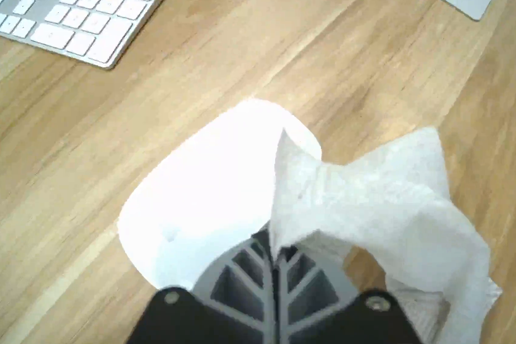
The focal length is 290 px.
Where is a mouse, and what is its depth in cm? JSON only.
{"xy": [208, 192], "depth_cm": 14.4}
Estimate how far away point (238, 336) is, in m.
0.063
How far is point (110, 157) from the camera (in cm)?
16.0
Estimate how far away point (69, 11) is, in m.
0.190
